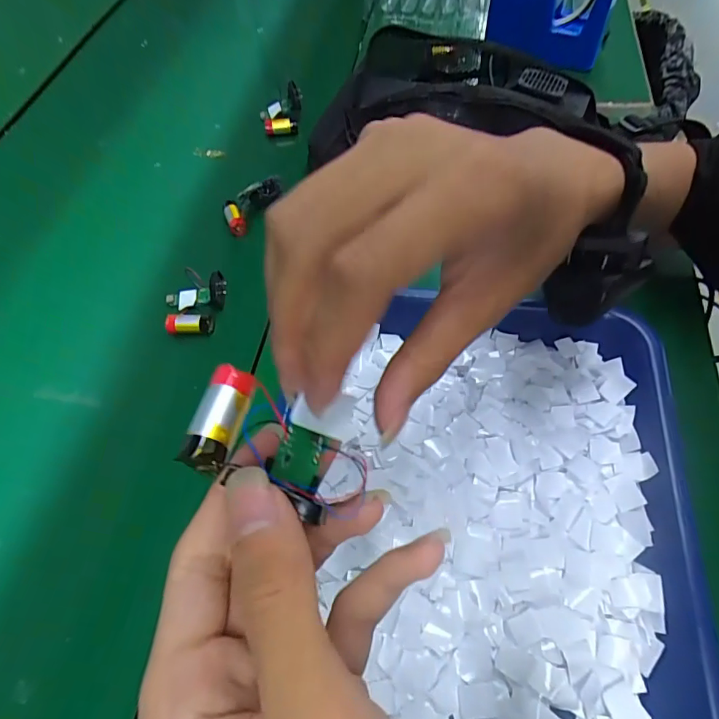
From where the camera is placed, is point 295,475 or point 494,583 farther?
point 494,583

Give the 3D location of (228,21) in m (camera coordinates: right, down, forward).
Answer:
(-0.241, -0.625, 0.825)

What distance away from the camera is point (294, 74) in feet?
3.08

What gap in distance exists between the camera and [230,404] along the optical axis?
0.500 ft

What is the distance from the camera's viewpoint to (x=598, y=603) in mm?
246

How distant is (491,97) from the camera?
15.53 inches

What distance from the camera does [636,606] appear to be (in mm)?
238

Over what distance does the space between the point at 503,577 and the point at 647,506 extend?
0.309ft

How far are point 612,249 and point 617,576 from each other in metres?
0.18

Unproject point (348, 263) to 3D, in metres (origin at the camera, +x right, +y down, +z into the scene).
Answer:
(-0.003, -0.024, 0.113)

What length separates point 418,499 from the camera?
27.0 centimetres

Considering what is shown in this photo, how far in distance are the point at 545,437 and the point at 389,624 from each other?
14.8cm

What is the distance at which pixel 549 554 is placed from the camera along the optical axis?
0.26 meters

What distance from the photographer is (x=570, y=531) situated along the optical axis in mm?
263

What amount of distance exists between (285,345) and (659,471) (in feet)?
0.81

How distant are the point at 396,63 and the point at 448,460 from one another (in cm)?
42.4

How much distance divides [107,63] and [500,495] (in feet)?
2.79

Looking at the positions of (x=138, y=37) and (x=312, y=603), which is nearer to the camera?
(x=312, y=603)

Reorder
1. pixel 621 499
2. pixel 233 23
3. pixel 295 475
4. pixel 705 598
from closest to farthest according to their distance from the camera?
1. pixel 295 475
2. pixel 705 598
3. pixel 621 499
4. pixel 233 23

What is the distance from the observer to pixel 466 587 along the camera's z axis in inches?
9.95

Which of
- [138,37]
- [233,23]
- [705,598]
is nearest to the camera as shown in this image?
[705,598]

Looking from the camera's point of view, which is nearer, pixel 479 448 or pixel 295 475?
pixel 295 475

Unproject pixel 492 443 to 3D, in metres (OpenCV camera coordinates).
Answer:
(0.085, 0.053, 0.284)
